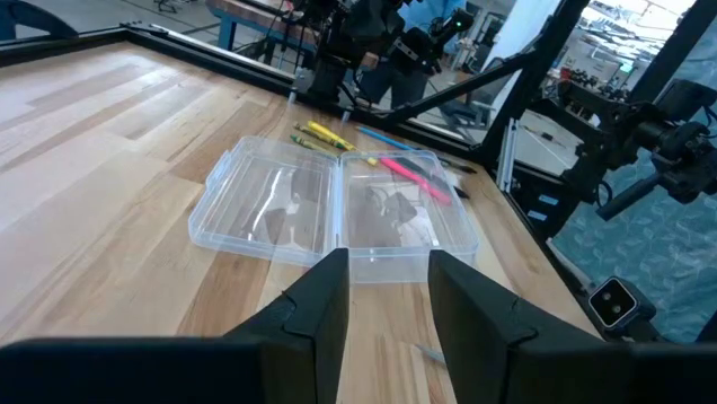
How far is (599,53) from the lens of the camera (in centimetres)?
361.3

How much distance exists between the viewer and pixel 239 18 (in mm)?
1715

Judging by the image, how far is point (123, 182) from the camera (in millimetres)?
355

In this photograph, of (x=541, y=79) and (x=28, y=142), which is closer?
(x=28, y=142)

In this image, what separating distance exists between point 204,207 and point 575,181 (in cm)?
89.3

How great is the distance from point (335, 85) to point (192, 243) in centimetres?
50.4

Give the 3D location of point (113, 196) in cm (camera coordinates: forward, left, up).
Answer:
(33.4, 22.5, 0.5)

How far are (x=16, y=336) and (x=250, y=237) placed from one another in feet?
0.57

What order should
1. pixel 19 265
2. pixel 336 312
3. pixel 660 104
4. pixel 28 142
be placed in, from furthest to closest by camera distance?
pixel 660 104, pixel 28 142, pixel 19 265, pixel 336 312

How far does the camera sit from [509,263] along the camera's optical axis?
485 millimetres

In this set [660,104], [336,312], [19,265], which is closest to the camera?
[336,312]

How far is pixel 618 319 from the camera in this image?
1.357ft

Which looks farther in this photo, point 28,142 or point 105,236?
point 28,142

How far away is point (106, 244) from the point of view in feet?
0.95

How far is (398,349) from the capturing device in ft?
0.99

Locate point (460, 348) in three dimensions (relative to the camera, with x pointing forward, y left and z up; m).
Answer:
(0.081, -0.023, -0.033)

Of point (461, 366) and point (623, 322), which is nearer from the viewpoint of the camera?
point (461, 366)

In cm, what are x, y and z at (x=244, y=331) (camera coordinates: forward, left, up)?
(6.1, 1.9, -2.2)

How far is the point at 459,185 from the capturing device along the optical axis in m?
0.67

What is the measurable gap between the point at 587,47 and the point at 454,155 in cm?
383.2

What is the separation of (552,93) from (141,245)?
1079mm

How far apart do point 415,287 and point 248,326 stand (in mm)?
330

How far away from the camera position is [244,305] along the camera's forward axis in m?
0.28
